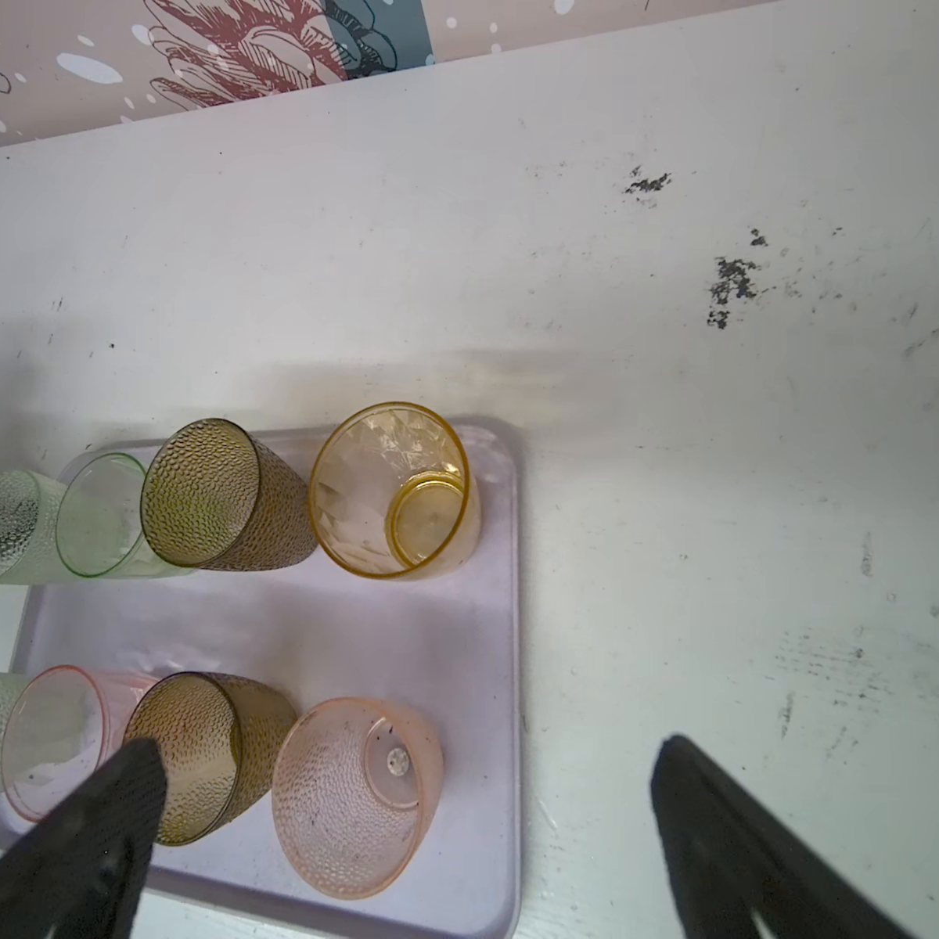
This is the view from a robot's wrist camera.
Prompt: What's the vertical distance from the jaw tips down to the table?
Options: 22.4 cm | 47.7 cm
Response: 22.4 cm

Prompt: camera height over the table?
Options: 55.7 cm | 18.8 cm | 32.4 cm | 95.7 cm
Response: 32.4 cm

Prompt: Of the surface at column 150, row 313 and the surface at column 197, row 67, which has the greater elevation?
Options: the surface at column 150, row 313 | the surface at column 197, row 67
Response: the surface at column 197, row 67

